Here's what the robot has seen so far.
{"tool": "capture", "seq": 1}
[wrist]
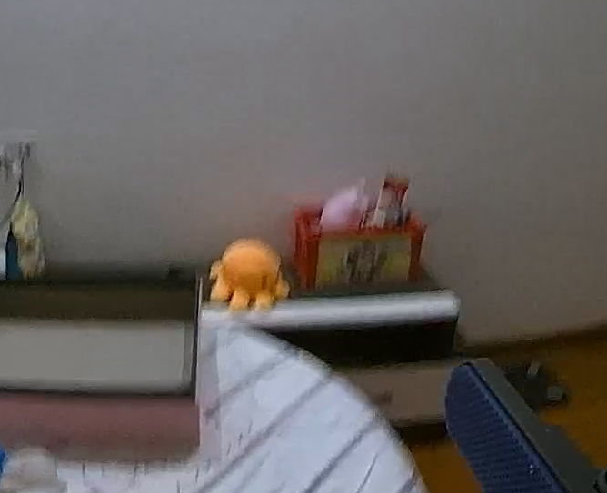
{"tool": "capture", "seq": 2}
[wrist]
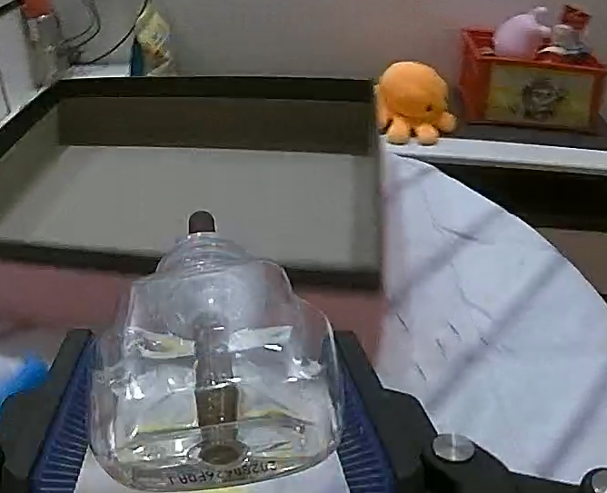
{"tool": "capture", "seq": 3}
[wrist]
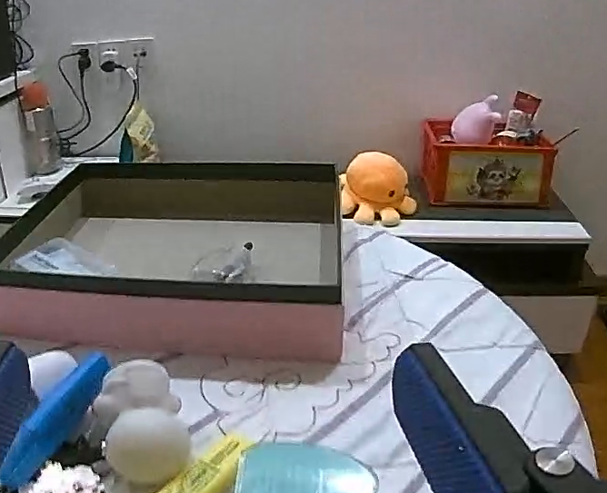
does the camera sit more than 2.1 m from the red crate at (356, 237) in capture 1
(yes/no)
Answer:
no
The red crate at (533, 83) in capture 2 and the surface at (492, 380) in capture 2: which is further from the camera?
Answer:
the red crate at (533, 83) in capture 2
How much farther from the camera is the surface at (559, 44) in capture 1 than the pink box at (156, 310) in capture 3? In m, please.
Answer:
1.19 m
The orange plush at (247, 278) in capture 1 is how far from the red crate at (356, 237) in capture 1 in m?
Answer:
about 0.30 m
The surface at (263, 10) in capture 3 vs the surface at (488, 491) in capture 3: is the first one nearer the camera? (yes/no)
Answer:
no
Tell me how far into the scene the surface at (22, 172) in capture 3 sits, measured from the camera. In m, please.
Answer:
about 1.36 m
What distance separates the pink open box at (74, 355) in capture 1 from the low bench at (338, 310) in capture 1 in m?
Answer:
about 0.86 m
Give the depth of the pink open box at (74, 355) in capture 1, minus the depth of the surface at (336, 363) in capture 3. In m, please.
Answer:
0.15 m
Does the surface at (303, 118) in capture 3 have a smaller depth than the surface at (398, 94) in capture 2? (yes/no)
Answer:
no
